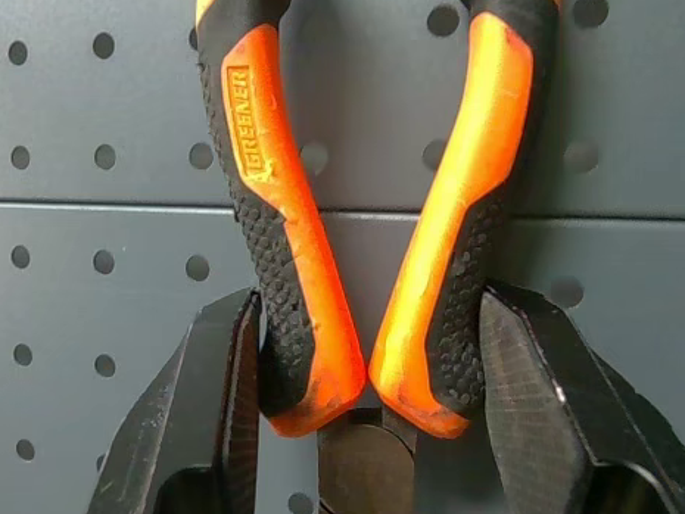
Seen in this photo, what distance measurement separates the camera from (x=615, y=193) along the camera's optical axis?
0.101 meters

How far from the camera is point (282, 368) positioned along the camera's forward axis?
0.299 ft

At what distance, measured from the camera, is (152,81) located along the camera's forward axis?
119mm

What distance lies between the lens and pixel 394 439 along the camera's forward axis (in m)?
0.095

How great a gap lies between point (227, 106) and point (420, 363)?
0.050 m

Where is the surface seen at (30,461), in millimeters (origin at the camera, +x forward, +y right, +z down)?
(139, -77, 51)

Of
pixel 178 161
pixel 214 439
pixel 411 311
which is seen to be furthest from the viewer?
pixel 178 161

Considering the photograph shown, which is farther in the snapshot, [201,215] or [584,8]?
[201,215]

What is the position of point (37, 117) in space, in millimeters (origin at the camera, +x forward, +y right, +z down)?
(127, -69, -32)

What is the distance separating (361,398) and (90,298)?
0.225 feet

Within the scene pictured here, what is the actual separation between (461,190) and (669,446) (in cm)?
4.3

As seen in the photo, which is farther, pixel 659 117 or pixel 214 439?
pixel 659 117

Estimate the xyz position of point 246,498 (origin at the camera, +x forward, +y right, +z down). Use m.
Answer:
(0.074, -0.012, 0.031)

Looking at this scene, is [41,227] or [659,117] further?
[41,227]

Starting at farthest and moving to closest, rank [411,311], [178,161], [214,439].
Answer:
[178,161]
[411,311]
[214,439]

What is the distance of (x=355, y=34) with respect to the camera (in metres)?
0.107

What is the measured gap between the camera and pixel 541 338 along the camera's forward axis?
0.264ft

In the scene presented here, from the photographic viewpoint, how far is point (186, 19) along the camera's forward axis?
11.5cm

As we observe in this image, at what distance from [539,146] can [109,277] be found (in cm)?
9.3

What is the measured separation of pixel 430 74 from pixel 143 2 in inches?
2.44

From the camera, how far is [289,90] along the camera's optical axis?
111 mm

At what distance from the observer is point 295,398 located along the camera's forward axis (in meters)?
0.091

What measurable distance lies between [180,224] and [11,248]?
0.047 metres
